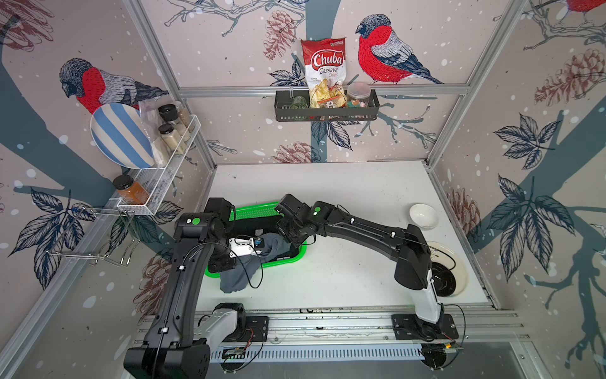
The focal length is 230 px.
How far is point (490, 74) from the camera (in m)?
0.874
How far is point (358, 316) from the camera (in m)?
0.782
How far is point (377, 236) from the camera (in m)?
0.515
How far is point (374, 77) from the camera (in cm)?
95.5
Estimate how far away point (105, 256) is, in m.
0.513
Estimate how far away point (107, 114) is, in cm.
65.7
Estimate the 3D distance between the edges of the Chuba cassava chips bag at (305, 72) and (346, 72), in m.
0.166
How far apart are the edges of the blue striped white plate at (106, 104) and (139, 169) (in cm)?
20.0
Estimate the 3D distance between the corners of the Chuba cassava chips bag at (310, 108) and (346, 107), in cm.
14.3
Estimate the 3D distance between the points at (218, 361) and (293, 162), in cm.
89.1
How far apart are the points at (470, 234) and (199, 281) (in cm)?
105.3
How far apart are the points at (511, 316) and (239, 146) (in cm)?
130.3
